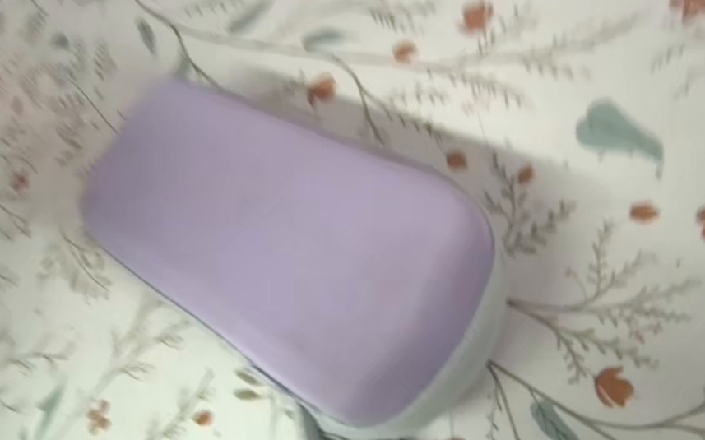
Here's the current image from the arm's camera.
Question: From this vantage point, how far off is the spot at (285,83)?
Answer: 11 inches

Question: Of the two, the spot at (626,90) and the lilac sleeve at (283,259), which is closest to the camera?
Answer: The lilac sleeve at (283,259)

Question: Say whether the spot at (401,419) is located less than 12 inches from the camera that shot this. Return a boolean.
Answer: True

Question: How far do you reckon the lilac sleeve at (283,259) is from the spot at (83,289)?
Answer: 6 inches

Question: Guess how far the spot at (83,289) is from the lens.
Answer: 11 inches

